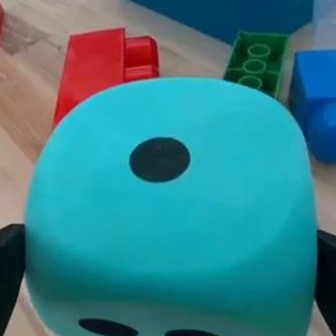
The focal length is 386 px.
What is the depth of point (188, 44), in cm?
28.9
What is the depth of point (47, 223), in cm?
9.6
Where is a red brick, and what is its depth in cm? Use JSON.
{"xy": [104, 64], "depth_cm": 23.2}
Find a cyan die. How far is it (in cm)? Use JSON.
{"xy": [168, 229], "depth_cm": 8.7}
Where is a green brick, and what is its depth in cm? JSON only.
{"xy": [257, 59], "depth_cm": 22.6}
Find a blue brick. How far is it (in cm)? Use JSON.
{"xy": [331, 103], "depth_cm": 18.6}
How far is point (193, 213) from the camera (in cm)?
8.7
